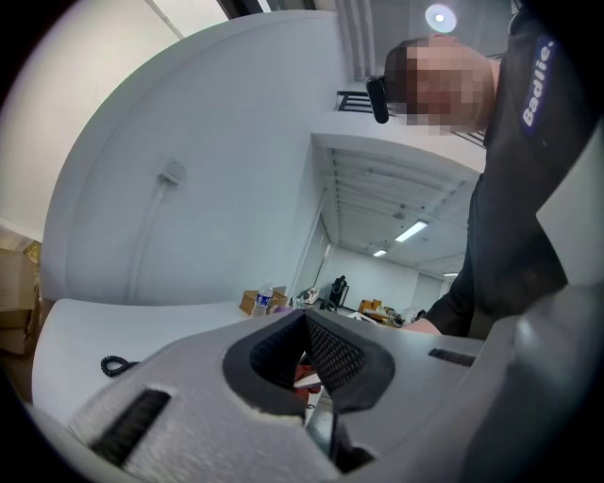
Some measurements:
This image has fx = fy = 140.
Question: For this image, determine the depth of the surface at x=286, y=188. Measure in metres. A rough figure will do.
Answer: 1.18m.

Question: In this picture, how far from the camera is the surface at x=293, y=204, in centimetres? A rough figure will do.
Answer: 139cm.

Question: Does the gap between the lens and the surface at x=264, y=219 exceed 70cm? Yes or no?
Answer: Yes.

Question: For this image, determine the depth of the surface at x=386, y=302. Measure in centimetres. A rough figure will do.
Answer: 385cm.

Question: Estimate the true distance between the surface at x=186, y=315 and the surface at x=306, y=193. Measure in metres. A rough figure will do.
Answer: 1.54m.

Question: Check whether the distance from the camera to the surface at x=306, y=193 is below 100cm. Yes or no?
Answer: No.

